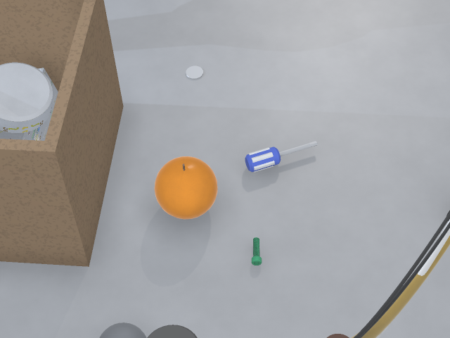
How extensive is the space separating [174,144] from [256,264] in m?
0.220

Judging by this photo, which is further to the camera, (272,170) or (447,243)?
(272,170)

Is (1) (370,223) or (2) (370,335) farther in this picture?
(1) (370,223)

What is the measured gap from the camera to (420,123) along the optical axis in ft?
3.823

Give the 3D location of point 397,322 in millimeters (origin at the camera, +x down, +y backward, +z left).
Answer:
(175, -984, -197)

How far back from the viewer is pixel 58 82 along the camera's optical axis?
115.4 centimetres

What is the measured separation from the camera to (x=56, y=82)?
115.4cm

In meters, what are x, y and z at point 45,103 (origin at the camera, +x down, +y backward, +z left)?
(-0.078, -1.031, 0.215)

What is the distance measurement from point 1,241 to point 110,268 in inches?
5.22

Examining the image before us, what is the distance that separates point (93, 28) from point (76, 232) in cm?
23.7

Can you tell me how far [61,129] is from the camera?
88.9cm

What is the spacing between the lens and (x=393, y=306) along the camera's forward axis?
0.770 metres

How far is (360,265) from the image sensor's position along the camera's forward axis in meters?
1.032

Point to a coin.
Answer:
(194, 72)

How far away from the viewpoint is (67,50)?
1.104 m

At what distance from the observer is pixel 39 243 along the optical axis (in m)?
1.010

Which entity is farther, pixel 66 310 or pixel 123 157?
pixel 123 157

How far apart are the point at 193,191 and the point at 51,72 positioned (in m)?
0.268
